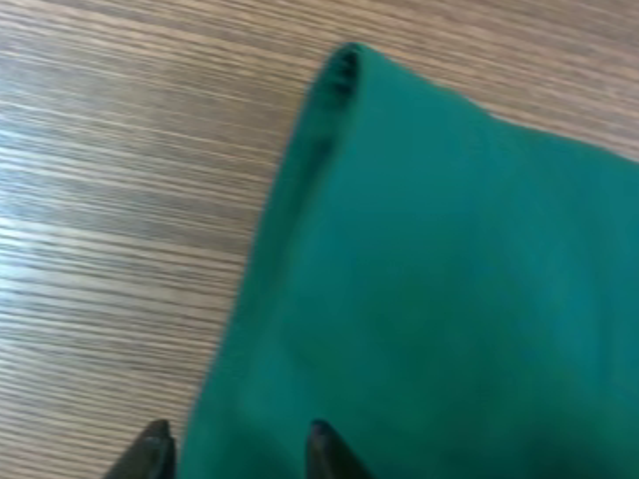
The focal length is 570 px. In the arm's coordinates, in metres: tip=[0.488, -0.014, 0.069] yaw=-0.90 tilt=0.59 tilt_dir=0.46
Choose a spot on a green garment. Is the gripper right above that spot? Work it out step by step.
Green garment: pixel (515, 307)
Where the gripper would land: (204, 388)
Offset right in the picture ≈ 0.102 m
Offset up in the picture ≈ 0.026 m
Picture right, in the arm's axes = (cos(yaw), sin(yaw)) = (cos(-0.90), sin(-0.90)) = (0.622, -0.783)
Picture up, in the arm's axes = (-sin(yaw), cos(yaw)) = (0.783, 0.622)
Move = offset right × picture right + offset up × picture up = 0.102 × (0.622, -0.783) + 0.026 × (0.783, 0.622) = (0.084, -0.064) m
Target = tip + move = (0.488, -0.014) + (0.084, -0.064) = (0.572, -0.078) m
Length of the move = √(0.084² + (-0.064)²) = 0.106 m
Lined up (within 0.02 m)? 0.106 ≥ 0.02, so no
